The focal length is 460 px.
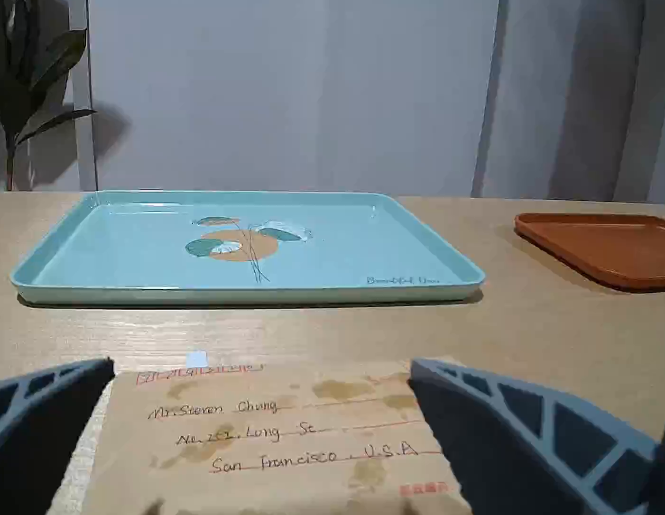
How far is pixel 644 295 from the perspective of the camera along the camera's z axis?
0.385m

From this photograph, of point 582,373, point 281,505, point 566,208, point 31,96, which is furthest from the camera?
point 31,96

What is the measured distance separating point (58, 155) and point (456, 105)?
1275 mm

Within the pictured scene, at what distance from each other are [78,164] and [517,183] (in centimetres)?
163.5

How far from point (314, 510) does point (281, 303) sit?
17.2 cm

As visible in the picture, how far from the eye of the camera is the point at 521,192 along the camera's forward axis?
6.275 feet

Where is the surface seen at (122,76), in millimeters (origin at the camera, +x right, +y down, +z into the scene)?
(-679, -596, 1396)

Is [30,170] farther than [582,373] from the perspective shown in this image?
Yes

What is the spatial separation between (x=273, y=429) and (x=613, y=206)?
2.185ft

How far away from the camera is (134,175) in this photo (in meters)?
1.526

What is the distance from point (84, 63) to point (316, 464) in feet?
4.980

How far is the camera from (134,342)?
256 millimetres

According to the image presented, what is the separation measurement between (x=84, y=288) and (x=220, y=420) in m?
0.163

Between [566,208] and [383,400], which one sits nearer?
[383,400]

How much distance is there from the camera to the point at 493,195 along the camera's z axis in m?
1.890

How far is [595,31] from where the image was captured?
5.670 ft

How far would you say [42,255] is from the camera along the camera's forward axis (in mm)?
322

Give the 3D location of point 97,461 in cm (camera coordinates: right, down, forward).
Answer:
(-9.2, 8.2, 17.0)

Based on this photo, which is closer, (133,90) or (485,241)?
(485,241)

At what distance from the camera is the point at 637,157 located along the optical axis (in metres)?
1.857

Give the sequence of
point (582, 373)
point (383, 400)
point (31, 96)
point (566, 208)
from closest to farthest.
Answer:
point (383, 400) < point (582, 373) < point (566, 208) < point (31, 96)

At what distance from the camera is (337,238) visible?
435 mm

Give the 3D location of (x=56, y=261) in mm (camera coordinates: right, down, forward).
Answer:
(-218, 4, 338)
